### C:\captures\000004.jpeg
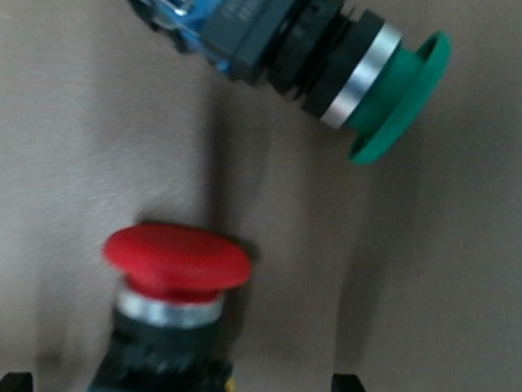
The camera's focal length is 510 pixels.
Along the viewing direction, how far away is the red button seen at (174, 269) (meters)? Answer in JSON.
{"answer_m": 0.118}

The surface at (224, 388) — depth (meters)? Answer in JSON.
{"answer_m": 0.134}

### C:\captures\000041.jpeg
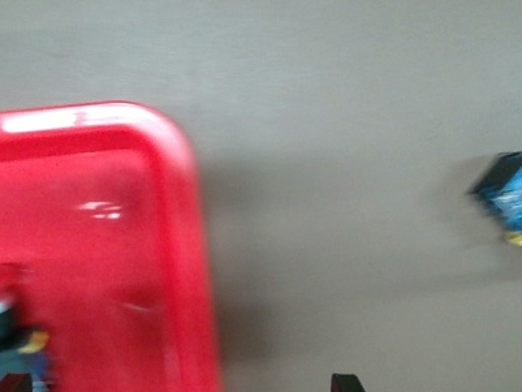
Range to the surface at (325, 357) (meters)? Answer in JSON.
{"answer_m": 0.302}

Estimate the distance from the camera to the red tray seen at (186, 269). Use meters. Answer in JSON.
{"answer_m": 0.252}

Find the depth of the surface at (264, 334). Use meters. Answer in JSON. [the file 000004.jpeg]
{"answer_m": 0.154}

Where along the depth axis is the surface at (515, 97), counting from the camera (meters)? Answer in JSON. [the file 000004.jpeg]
{"answer_m": 0.155}

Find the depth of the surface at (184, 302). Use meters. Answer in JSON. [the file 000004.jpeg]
{"answer_m": 0.121}

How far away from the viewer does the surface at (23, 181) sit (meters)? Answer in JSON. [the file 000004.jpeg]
{"answer_m": 0.145}

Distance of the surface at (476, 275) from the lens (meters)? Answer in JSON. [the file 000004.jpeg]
{"answer_m": 0.158}

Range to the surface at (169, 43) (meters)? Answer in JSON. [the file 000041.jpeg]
{"answer_m": 0.264}

